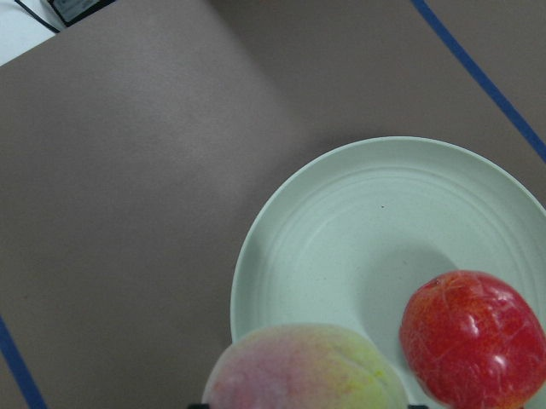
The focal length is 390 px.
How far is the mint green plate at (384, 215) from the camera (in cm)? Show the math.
Physical span ≈ 15.3 cm
Opposite edges: (374, 342), (443, 142)
Span in pixels = √((443 - 374)² + (342 - 142)²) = 212 px
Distance = focal length · physical span / span in pixels = 390 · 15.3 / 212 = 28.1 cm
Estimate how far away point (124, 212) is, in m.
0.302
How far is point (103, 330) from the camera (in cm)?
28.4
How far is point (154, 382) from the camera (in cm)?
27.6
